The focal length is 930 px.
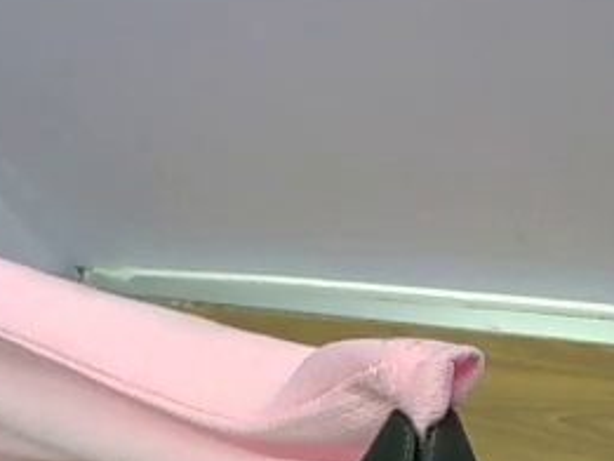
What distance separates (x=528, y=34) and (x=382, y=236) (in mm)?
258

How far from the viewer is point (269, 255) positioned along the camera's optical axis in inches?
32.70

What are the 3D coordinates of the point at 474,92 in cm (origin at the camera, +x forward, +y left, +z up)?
(56.7, -10.3, 8.4)

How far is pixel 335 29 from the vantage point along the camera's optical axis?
0.574m

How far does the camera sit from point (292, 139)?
681 mm

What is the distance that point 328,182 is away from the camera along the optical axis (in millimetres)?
707

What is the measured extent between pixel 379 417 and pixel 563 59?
0.410m

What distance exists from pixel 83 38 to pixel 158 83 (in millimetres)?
57

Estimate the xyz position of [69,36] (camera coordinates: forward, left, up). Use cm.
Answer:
(68.9, 16.2, 13.3)

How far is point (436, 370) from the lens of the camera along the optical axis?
0.145m

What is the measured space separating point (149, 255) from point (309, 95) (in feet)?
1.131

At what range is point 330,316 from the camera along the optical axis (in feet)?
2.639

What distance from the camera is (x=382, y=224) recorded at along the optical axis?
72.2 cm

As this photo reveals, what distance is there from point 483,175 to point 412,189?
0.063 m

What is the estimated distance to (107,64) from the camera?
0.697m

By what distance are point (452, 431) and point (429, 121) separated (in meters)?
0.487

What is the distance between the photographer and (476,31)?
0.528 metres

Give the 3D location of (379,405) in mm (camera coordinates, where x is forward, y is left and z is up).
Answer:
(151, -12, -29)
